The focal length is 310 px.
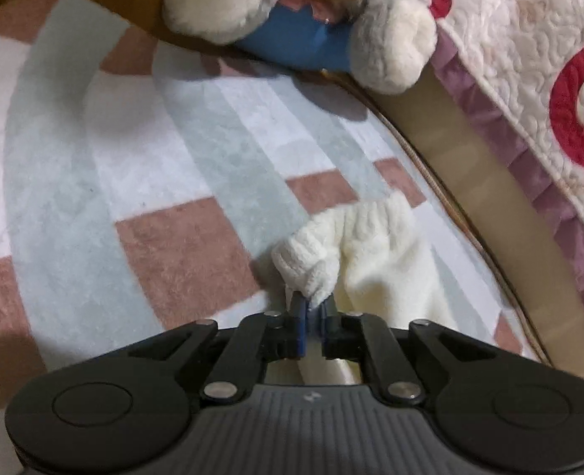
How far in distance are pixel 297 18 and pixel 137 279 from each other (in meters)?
0.287

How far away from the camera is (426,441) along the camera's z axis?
0.045 meters

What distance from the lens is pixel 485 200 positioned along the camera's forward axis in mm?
390

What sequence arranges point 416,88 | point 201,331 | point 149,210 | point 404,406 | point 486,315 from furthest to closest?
1. point 416,88
2. point 486,315
3. point 149,210
4. point 201,331
5. point 404,406

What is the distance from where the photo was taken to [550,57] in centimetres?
25.4

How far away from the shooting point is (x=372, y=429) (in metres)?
0.051

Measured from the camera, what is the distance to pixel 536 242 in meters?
0.342

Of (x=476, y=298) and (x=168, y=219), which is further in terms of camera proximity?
(x=476, y=298)

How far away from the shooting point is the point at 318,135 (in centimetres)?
31.5

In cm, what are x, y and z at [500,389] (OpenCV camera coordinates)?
(4.6, 3.4, 5.2)

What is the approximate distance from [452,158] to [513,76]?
0.162 metres

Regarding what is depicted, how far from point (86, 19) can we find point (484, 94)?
1.469 ft

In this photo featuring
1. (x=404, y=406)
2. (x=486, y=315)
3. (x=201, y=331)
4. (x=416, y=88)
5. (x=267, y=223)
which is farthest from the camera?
(x=416, y=88)

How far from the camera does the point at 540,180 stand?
12.13 inches

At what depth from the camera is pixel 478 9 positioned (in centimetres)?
27.1

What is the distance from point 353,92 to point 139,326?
43.2 centimetres

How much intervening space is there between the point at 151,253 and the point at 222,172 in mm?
86

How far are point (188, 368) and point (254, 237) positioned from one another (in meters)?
0.136

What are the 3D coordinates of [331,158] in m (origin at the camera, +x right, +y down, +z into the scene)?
(0.039, -0.078, 0.303)

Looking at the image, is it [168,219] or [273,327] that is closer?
[273,327]

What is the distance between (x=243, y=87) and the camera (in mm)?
295

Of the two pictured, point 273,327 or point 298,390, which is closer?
point 298,390

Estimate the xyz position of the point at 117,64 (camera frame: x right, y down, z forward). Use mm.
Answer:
(-141, -134, 192)
